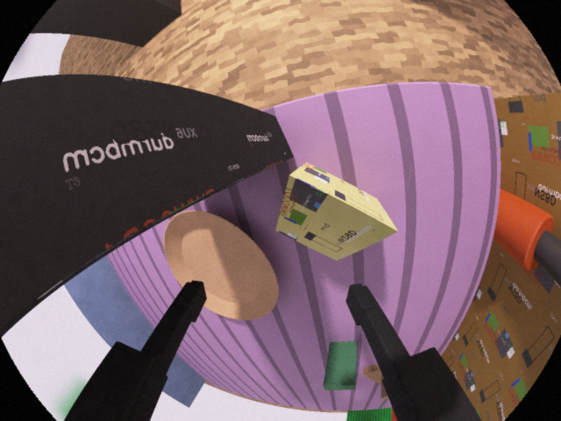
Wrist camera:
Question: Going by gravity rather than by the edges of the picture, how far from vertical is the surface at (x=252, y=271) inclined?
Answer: 90 deg

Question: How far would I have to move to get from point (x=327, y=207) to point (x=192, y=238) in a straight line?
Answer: 0.188 meters

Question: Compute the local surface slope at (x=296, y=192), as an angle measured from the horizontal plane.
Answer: 41 deg

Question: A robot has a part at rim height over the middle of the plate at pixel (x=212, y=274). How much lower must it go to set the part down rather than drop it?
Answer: 0.015 meters

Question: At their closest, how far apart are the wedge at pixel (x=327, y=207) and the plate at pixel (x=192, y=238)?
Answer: 0.024 meters

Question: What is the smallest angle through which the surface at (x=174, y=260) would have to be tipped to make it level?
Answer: 34 deg

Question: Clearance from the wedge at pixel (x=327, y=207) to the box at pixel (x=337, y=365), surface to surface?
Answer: 0.159 meters

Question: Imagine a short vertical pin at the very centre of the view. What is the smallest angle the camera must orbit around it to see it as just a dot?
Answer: 26 deg

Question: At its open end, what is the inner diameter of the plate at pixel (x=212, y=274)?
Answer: 0.170 meters

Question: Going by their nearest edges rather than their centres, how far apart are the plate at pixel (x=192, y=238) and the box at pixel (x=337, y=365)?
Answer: 0.117 meters

